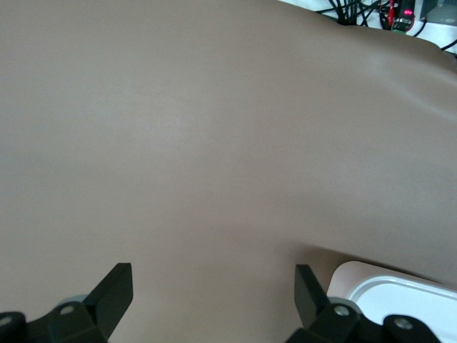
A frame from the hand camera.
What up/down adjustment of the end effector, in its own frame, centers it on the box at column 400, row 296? Just 15.1 cm down.
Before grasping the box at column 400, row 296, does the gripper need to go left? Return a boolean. False
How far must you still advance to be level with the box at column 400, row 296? Approximately 25.3 cm.
